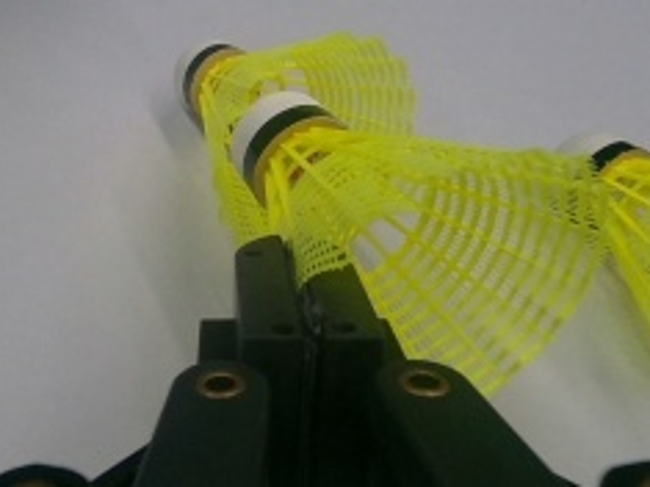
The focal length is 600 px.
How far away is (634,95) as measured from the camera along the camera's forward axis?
10.62 inches

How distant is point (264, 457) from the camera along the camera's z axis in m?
0.060

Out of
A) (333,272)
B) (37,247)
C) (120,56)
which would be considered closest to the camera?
(333,272)

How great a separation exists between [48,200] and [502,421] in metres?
0.153

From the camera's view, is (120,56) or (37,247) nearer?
(37,247)

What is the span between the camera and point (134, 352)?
0.151 meters

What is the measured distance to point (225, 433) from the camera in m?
0.062

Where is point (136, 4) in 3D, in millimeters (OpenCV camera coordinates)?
(-81, -103, 250)

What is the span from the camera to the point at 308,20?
26.4cm

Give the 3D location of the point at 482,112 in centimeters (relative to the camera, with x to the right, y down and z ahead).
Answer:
(5.9, -5.1, 24.3)

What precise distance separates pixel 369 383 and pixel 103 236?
11.9 cm

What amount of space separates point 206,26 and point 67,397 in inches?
6.64

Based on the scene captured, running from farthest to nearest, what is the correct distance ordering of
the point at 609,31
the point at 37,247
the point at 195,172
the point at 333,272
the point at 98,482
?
the point at 609,31
the point at 195,172
the point at 37,247
the point at 333,272
the point at 98,482

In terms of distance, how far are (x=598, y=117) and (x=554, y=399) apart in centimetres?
13.4

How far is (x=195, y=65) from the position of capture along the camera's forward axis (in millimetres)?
192

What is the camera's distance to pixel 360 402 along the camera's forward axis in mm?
79

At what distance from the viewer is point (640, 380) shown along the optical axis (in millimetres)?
178

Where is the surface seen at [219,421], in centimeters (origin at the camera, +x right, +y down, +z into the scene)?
(-1.1, 1.9, 6.3)

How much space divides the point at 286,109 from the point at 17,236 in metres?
0.088

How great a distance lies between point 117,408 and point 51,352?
2.3cm

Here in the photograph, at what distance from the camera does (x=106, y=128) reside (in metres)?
0.200

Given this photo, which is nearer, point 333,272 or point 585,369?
point 333,272

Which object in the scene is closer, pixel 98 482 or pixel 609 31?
pixel 98 482
